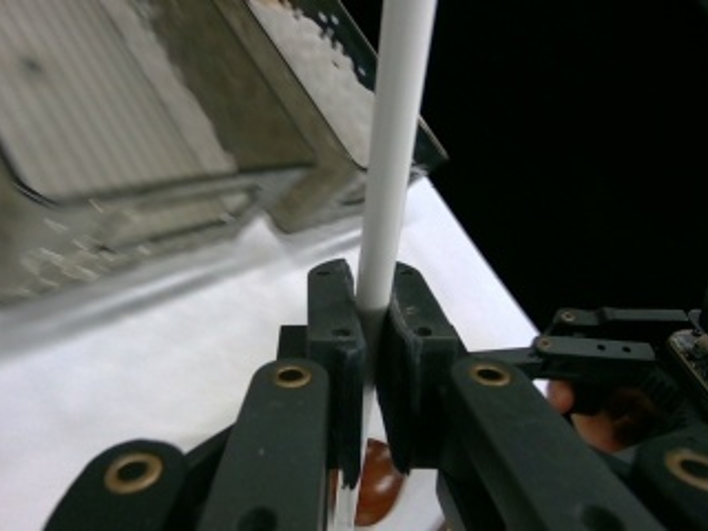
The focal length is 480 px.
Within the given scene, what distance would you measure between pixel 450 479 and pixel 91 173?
0.24m

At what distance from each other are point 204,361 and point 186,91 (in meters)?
0.18

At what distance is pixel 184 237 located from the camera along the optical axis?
23.9cm

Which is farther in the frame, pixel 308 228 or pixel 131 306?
pixel 308 228

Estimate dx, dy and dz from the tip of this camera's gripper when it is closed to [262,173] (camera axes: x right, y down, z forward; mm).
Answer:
(-44, -50, 107)

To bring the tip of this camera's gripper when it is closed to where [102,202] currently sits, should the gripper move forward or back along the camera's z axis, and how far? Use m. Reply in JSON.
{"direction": "forward", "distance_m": 0.040}

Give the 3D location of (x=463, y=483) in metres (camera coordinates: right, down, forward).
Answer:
(0.016, 0.033, 0.073)

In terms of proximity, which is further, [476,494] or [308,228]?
[308,228]

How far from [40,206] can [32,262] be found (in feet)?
0.13

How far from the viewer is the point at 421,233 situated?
47.3 cm

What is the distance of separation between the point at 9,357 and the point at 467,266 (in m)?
0.42

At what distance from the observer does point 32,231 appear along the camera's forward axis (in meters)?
0.15

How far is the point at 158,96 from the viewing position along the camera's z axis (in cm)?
31.0

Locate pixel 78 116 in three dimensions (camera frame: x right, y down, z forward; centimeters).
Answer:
(-15.3, -8.3, 25.5)

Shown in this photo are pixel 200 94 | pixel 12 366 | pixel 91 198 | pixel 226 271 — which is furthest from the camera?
pixel 200 94

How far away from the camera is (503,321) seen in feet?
1.63

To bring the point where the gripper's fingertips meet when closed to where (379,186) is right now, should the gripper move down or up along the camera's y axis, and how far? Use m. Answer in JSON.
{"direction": "up", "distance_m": 0.020}

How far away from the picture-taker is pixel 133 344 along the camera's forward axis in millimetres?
215

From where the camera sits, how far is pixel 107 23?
0.31 meters

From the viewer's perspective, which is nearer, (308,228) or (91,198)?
(91,198)

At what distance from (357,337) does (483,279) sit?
45.5cm

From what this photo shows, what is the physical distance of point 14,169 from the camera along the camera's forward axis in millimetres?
136

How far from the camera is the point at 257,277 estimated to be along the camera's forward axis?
0.960 ft

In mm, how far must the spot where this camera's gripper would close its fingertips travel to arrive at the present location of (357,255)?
265

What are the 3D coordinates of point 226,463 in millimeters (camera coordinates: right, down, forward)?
(-14, 22, 53)

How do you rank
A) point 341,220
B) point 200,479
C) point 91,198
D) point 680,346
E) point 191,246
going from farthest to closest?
1. point 341,220
2. point 191,246
3. point 680,346
4. point 91,198
5. point 200,479

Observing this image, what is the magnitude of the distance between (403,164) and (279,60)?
24.0 centimetres
